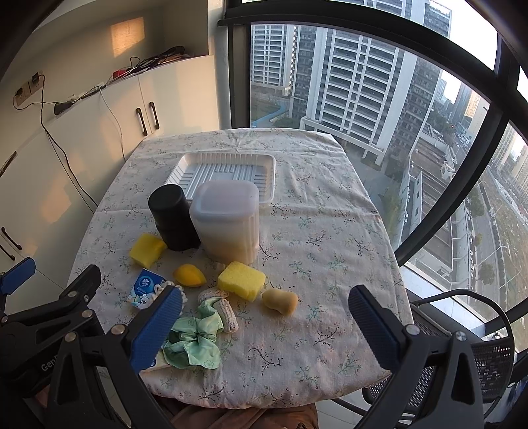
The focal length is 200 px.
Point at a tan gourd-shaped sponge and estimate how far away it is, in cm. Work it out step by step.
Position in the image: (280, 301)
Edge pixels: (263, 291), (296, 307)
Span in pixels = sqrt((296 - 263)**2 + (307 - 291)**2) = 37 px
Physical span ~ 5.9 cm
Depth = focal length * physical span / span in pixels = 200 * 5.9 / 37 = 31.9 cm
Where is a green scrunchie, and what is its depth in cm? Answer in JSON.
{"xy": [195, 340], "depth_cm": 26.1}
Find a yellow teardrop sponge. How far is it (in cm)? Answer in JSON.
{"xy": [189, 275], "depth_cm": 32.7}
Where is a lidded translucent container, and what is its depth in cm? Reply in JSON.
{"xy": [228, 221], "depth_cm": 29.2}
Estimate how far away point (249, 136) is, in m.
0.666
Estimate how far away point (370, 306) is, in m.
0.090
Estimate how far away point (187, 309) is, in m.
0.319
